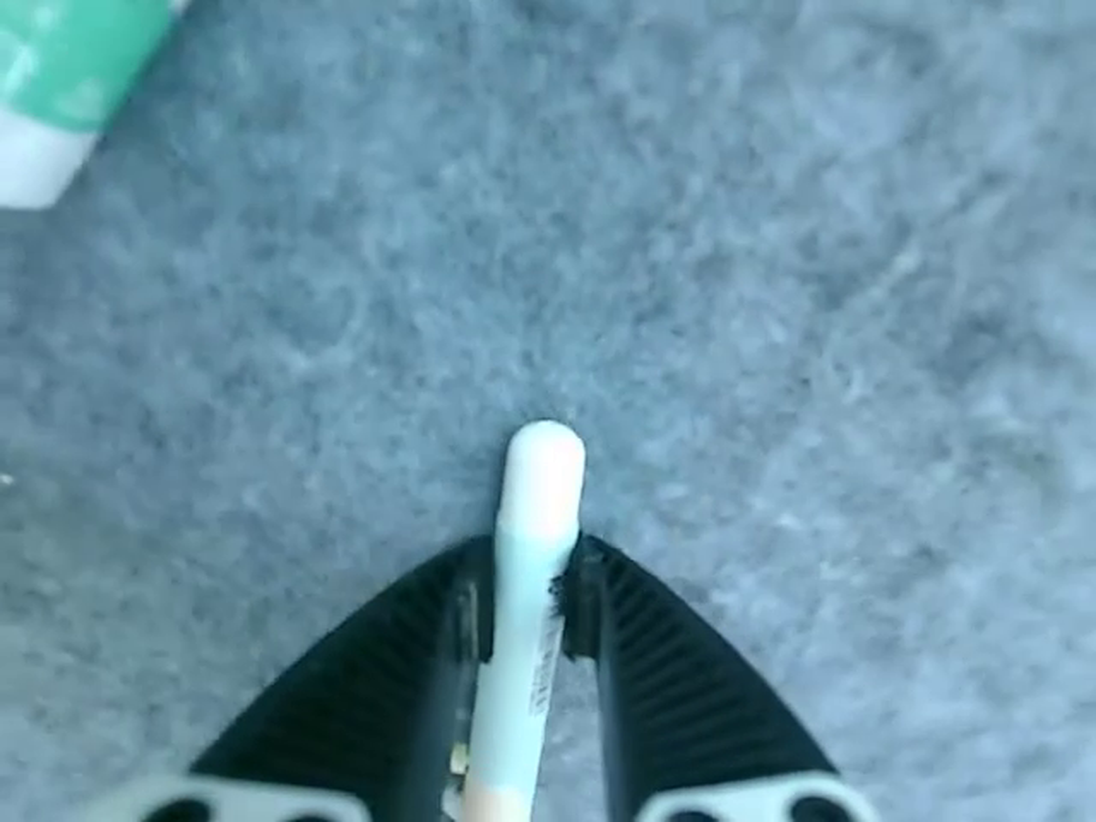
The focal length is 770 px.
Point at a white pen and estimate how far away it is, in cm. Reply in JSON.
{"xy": [543, 471], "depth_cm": 11.2}
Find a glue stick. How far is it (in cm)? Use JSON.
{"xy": [67, 76], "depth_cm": 8.4}
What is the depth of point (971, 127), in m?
0.096
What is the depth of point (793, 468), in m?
0.116
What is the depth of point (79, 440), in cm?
11.7
